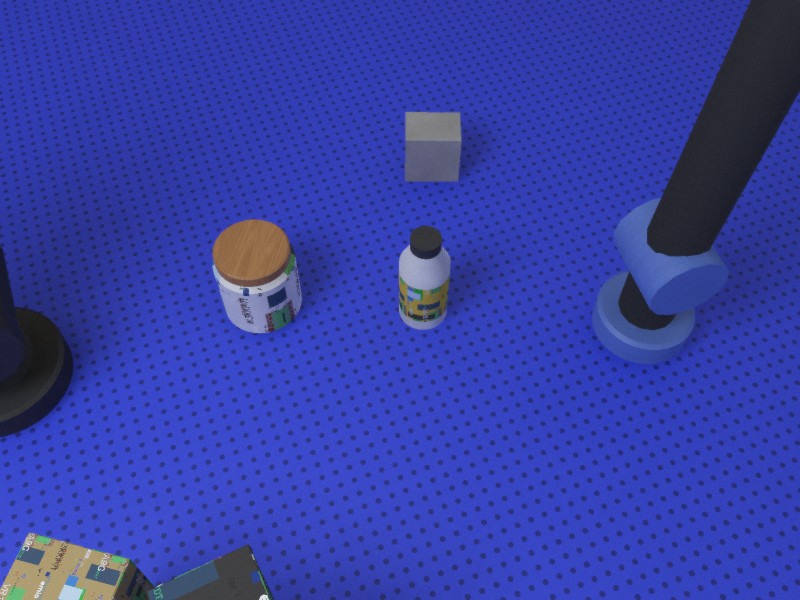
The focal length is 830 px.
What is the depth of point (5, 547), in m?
0.73
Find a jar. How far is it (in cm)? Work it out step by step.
Location: (257, 276)
Endpoints: (241, 221), (274, 330)
Apparent size = √((274 − 241)² + (330 − 221)²) = 114 px
True size ≈ 11.5 cm
Distance from the camera = focal length × true size / apparent size = 830 × 11.5 / 114 = 83.7 cm
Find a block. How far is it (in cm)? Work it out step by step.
Location: (432, 146)
Endpoints: (433, 112), (433, 181)
Apparent size = 181 − 112 = 69 px
True size ≈ 7.9 cm
Distance from the camera = focal length × true size / apparent size = 830 × 7.9 / 69 = 95.0 cm
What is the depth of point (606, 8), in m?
1.16
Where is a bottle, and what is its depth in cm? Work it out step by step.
Location: (424, 279)
Endpoints: (399, 278), (448, 278)
Apparent size = 448 − 399 = 49 px
True size ≈ 4.7 cm
Distance from the camera = focal length × true size / apparent size = 830 × 4.7 / 49 = 79.6 cm
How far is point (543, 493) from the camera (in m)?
0.76
